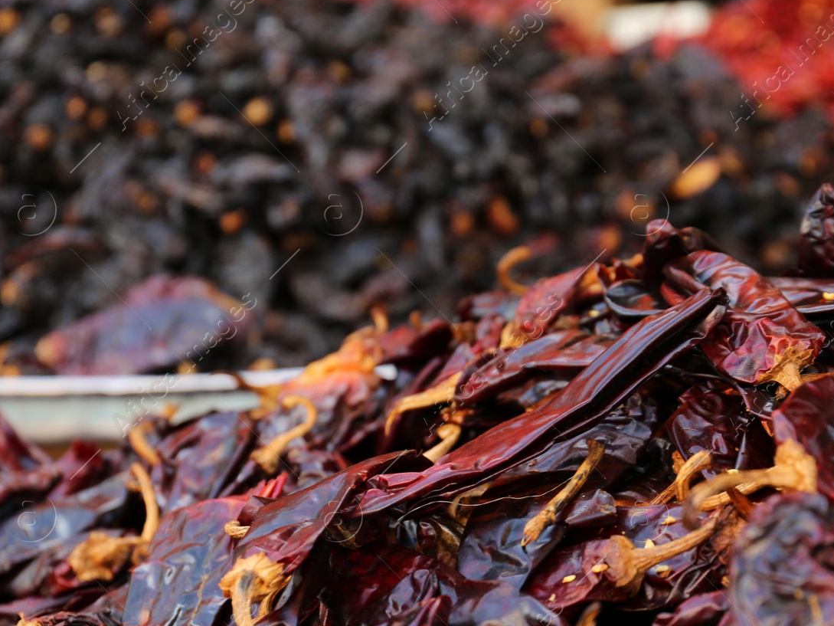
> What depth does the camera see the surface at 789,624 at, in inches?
9.7in.
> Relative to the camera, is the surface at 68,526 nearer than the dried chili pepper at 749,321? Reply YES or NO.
NO.
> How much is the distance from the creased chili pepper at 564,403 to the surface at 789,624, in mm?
96mm.
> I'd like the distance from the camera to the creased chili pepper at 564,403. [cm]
32.1cm.
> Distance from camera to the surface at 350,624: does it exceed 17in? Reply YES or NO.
NO.
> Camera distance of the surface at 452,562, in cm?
31.6cm.
